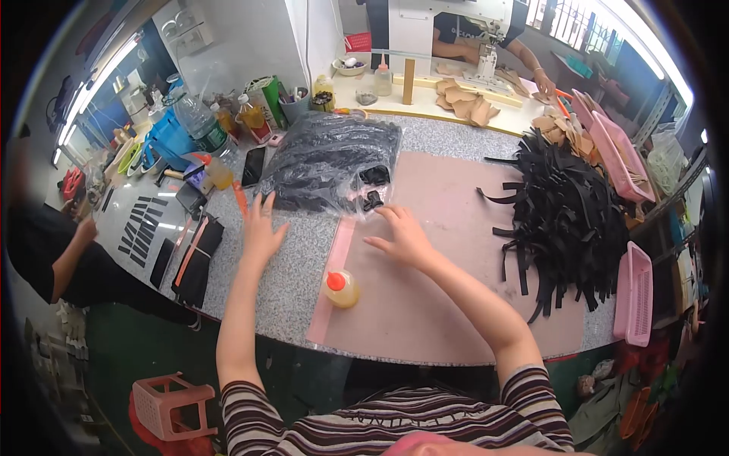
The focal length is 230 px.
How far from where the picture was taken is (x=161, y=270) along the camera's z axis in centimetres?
52.7

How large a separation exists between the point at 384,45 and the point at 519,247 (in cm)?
81.2

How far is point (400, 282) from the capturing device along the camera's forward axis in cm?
47.1

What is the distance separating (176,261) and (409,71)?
3.034ft

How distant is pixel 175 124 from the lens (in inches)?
20.42

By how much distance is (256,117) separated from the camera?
0.593 meters

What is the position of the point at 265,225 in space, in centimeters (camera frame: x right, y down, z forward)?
(-19.9, -1.2, 45.0)

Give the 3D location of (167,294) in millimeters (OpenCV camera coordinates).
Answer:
(-568, 183, 484)

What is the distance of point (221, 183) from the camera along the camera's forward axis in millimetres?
614

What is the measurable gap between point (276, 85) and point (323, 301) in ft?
2.096

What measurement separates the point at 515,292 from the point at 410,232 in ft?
0.987

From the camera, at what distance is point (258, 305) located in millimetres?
467

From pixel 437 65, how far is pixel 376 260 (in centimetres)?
90.0

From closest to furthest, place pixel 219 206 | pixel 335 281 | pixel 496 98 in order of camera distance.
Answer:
pixel 335 281 < pixel 219 206 < pixel 496 98

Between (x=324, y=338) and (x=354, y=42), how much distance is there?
157.4 centimetres

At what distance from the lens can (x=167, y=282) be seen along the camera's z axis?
0.501m

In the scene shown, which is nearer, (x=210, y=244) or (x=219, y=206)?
(x=210, y=244)

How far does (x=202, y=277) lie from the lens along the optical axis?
47.3 centimetres

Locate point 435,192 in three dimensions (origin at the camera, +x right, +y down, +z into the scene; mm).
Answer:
(184, -98, 560)

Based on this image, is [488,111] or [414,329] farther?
[488,111]

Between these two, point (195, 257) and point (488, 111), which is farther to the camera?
point (488, 111)

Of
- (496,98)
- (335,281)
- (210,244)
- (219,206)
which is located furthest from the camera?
(496,98)

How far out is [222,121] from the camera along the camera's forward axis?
606 millimetres
